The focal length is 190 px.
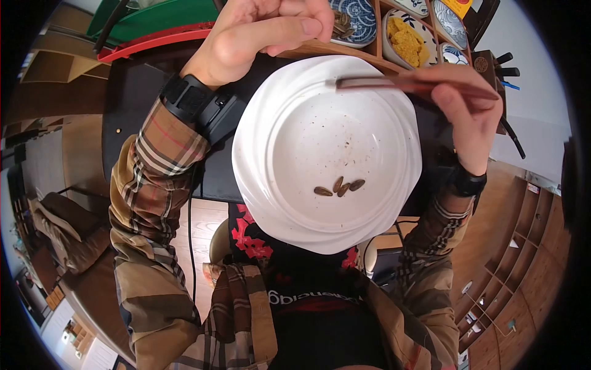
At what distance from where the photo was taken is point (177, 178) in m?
0.176

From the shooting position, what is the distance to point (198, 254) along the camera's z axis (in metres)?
1.070

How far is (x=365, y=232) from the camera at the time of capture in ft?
0.702

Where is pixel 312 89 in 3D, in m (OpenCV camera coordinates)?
(0.023, -0.089, 0.161)

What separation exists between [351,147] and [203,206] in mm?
1010

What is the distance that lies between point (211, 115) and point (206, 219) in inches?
39.57

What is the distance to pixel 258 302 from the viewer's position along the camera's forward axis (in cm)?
22.2

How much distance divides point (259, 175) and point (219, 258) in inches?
16.65

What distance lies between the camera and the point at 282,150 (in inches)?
8.24

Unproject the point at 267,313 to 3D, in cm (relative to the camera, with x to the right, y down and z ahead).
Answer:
(-2.5, 16.3, 19.9)

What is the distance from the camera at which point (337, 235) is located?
0.211m

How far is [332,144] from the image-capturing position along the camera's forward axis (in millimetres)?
214

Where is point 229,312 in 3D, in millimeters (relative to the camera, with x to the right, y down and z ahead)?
(-79, 172, 204)

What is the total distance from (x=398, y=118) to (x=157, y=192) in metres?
0.274

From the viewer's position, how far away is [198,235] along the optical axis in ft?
3.365

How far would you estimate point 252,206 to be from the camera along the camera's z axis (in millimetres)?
193
